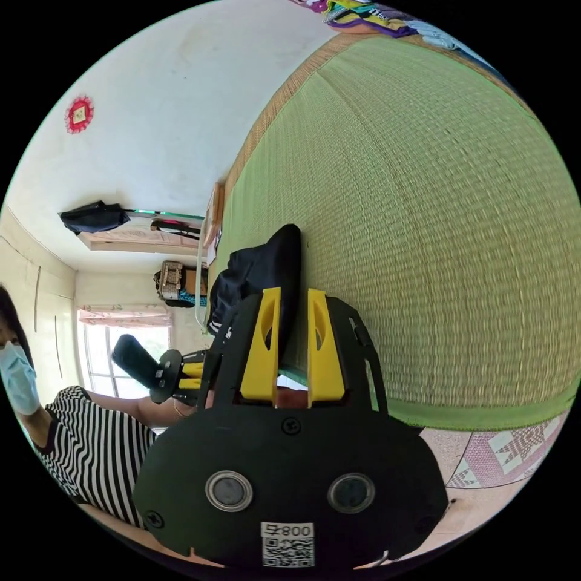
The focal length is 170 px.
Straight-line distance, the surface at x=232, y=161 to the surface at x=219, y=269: 85.9 centimeters.
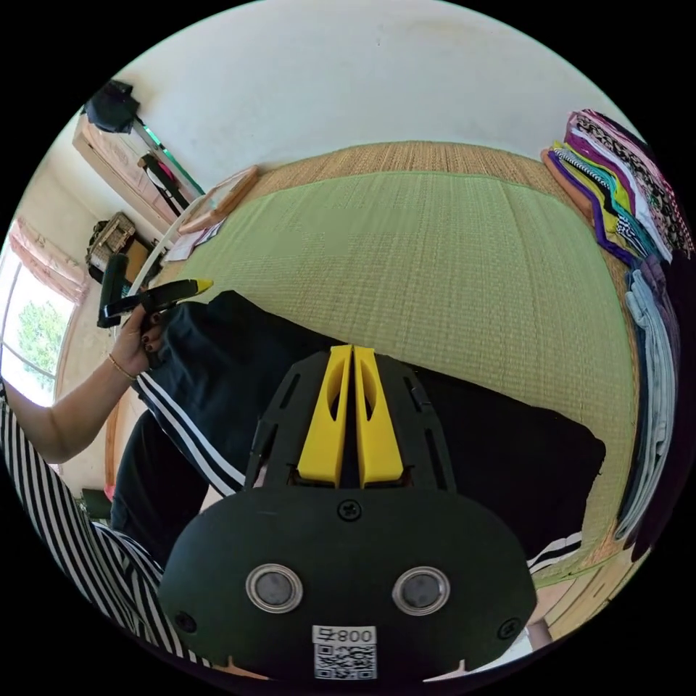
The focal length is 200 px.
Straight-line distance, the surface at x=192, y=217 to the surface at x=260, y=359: 125.3 centimeters.
